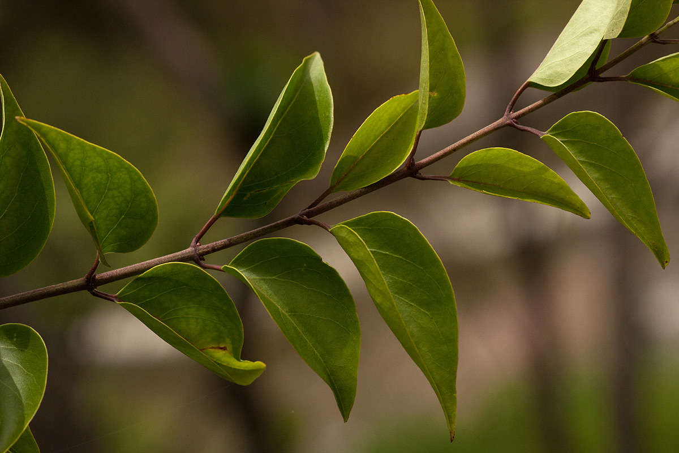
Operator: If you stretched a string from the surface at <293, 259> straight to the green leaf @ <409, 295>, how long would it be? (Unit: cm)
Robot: 3.3 cm.
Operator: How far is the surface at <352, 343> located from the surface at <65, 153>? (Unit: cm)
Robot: 8.7 cm.
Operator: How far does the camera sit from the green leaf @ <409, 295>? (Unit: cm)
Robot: 17.9 cm.
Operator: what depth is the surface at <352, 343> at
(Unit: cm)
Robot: 18.1 cm.
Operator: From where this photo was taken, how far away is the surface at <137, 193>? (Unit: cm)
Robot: 18.1 cm.
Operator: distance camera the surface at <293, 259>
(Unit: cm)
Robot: 18.5 cm.
